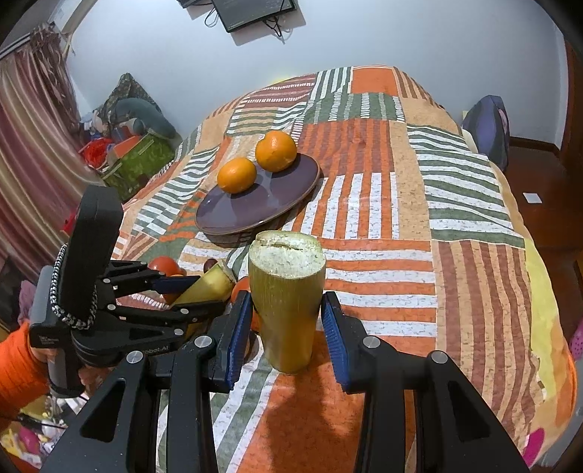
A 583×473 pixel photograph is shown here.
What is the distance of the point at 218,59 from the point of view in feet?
3.40

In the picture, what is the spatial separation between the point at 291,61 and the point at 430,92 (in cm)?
81.2

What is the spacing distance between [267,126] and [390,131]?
27.5 centimetres

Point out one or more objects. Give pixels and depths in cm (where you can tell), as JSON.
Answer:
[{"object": "wall screen", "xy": [253, 8]}, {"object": "tomato", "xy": [162, 264], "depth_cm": 25.0}, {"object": "grape", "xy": [210, 264]}]

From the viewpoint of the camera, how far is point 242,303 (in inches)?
4.14

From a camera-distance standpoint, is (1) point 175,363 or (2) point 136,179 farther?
(2) point 136,179

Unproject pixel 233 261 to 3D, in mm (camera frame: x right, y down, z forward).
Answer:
(-65, 29, 256)

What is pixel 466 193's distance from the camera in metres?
0.22

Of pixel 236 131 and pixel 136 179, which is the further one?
pixel 136 179

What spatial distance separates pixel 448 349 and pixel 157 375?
6.81 inches

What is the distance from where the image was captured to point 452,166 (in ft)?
0.80

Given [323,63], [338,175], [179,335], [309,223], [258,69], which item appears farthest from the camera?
[258,69]

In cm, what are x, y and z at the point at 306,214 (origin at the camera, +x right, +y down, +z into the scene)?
(1.7, -2.5, 25.9)

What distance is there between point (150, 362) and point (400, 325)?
0.16 meters

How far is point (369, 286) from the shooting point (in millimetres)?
183

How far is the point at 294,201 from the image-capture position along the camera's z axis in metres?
0.27

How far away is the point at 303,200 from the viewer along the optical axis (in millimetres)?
282

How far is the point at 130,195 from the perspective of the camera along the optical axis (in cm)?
140.0
